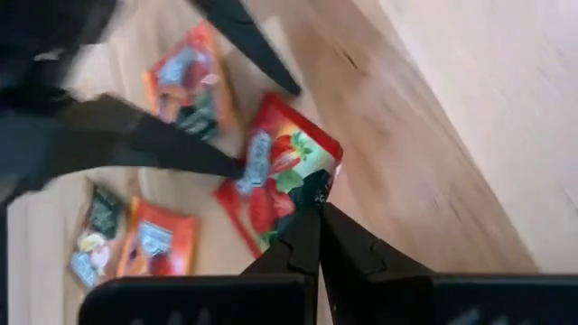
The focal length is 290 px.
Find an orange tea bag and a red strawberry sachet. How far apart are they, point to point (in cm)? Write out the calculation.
Orange tea bag: pixel (159, 245), depth ≈ 16.8 cm
Red strawberry sachet: pixel (292, 156), depth ≈ 13.4 cm
Offset across the image ≈ 9.2 cm
Depth offset = 16.8 - 13.4 = 3.4 cm
Distance = √(offset across the image² + depth offset²) = √(9.2² + 3.4²) = 9.8 cm
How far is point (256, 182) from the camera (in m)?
0.143
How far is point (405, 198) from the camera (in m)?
0.107
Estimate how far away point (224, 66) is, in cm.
16.4
